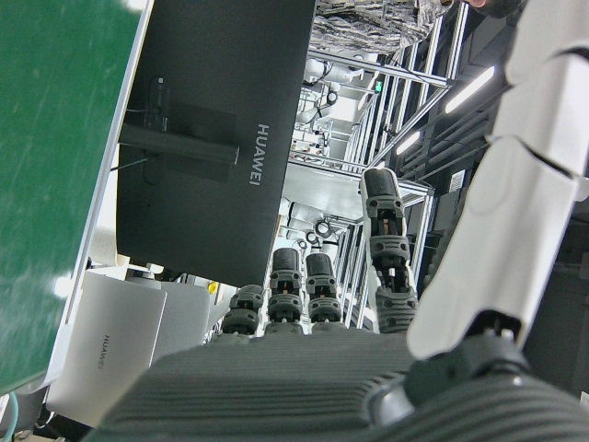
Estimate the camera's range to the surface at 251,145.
Approx. 74.6 centimetres
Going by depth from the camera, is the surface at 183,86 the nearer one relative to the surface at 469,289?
No
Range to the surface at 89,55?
Approx. 26.7 centimetres
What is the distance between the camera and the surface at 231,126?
Approx. 74.3 centimetres
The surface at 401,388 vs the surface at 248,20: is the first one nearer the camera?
Yes
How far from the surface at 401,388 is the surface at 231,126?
Approx. 69.4 centimetres
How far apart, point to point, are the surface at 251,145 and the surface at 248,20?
Approx. 20.2 centimetres
